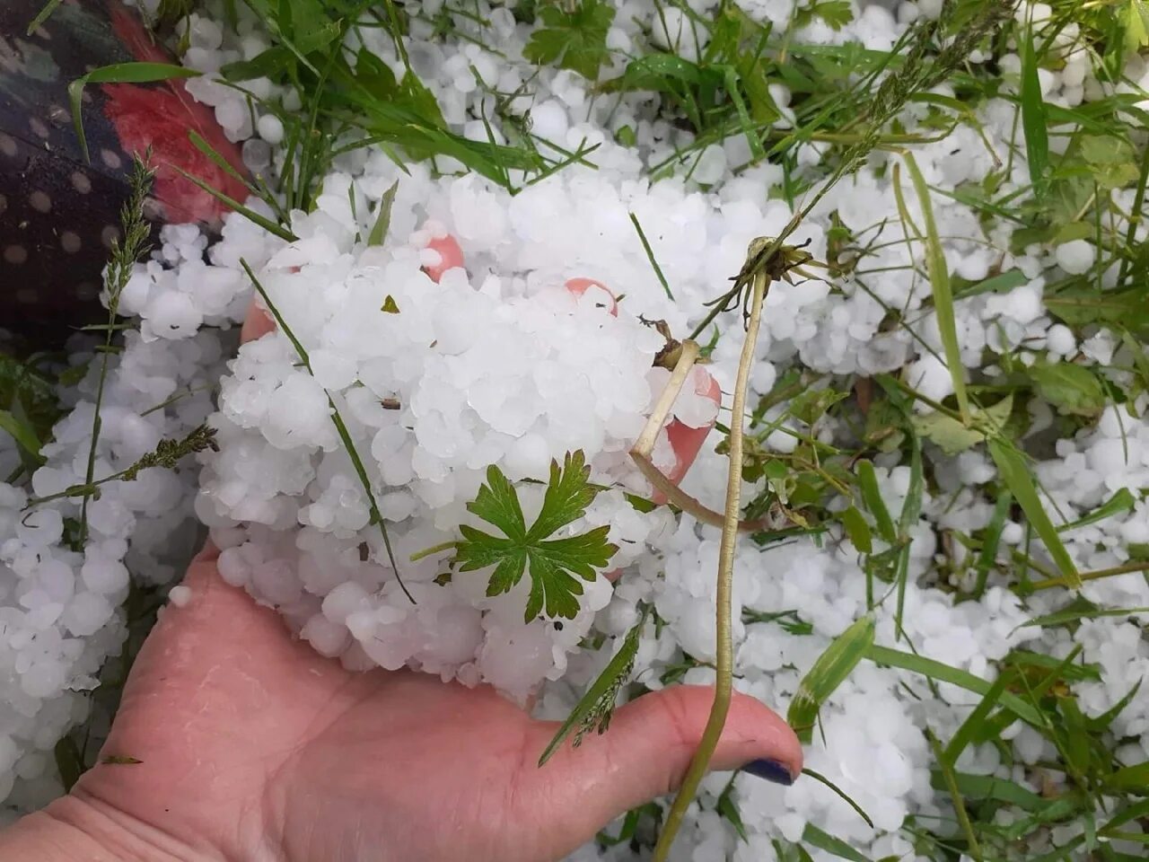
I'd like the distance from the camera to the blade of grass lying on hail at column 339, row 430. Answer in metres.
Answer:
The depth is 0.315 m.
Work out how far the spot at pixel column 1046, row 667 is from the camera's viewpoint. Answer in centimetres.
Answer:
Estimated at 41.2 cm.
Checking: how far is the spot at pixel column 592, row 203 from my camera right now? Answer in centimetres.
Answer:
38.6 cm.
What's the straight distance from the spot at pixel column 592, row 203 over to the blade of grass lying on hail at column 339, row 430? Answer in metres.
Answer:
Approximately 0.116 m.
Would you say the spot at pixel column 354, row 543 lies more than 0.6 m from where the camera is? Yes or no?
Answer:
no
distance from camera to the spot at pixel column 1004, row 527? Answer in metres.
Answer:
Its depth is about 0.433 m.
